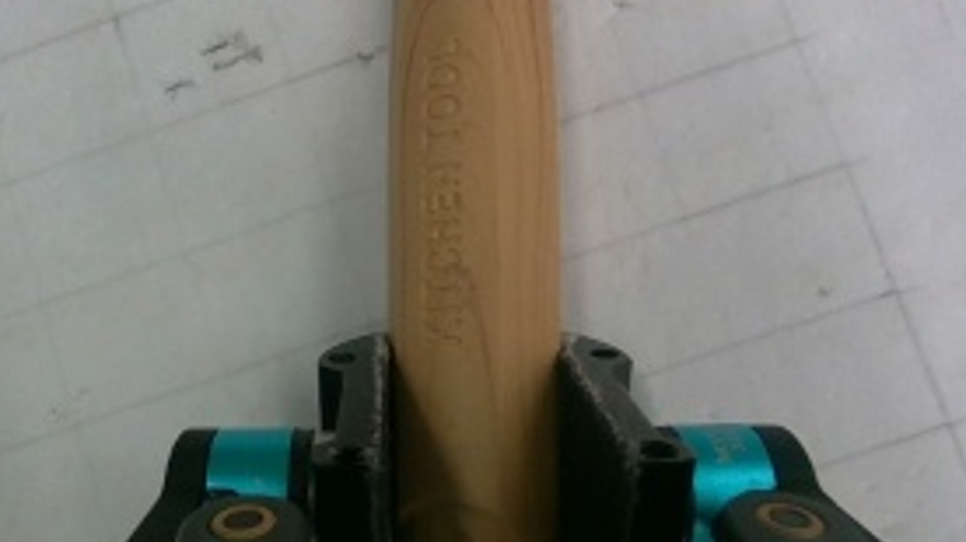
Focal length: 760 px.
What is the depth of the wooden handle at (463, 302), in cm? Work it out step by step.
True size ≈ 1.8 cm
Edge pixels: (393, 302), (558, 302)
Apparent size = 558 - 393 = 165 px
Distance from the camera = focal length · true size / apparent size = 760 · 1.8 / 165 = 8.3 cm
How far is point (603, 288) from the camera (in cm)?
10.9
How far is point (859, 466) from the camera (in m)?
0.10
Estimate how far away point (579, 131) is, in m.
0.11
